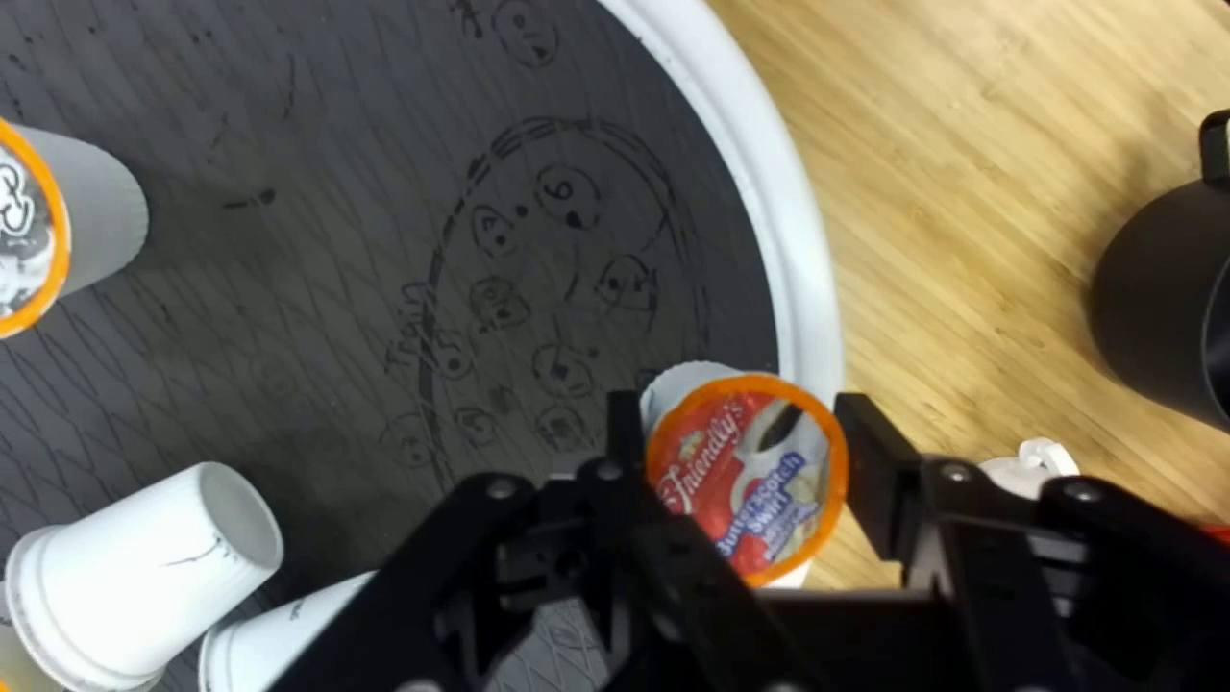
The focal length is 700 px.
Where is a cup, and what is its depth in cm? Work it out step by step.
Location: (126, 578)
Endpoints: (116, 503), (177, 653)
Apparent size = √((177 - 116)² + (653 - 503)²) = 162 px
True size ≈ 4.0 cm
Distance = focal length · true size / apparent size = 700 · 4.0 / 162 = 17.3 cm
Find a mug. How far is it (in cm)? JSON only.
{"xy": [1159, 294], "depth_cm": 31.9}
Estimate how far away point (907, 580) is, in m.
0.130
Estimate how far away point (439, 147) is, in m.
0.182
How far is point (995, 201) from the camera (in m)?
0.369
